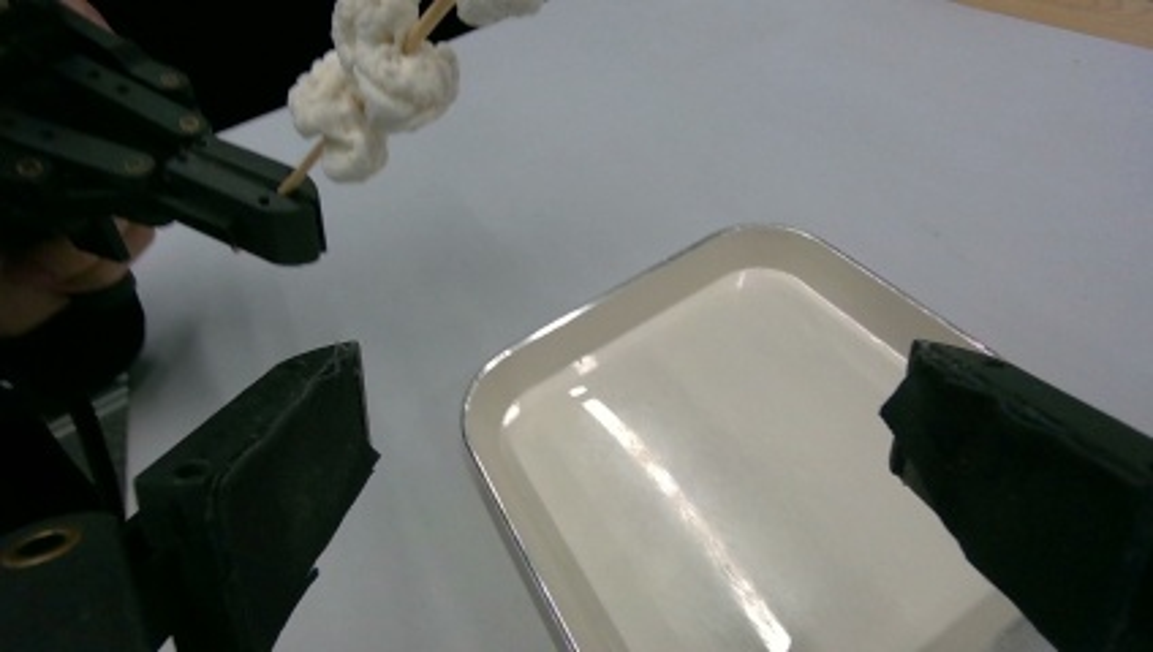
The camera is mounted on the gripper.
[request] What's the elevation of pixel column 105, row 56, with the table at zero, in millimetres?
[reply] 128 mm
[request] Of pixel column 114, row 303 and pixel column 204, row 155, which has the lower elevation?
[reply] Pixel column 114, row 303
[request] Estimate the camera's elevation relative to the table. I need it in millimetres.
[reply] 178 mm
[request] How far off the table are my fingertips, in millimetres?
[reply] 89 mm
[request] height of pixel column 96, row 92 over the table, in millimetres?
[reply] 124 mm
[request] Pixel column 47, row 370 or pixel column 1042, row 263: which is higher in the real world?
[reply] Pixel column 47, row 370
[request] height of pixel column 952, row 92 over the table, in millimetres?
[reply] 0 mm
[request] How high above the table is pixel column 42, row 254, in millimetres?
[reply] 84 mm
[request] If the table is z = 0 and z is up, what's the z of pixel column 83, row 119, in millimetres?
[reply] 117 mm
